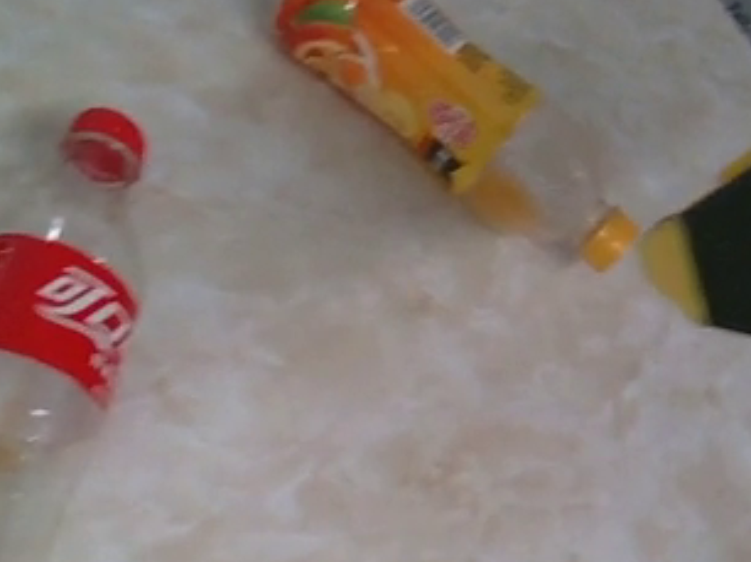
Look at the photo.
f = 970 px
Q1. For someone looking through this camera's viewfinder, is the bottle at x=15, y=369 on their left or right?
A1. left

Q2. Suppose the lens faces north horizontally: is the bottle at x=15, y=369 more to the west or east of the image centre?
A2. west

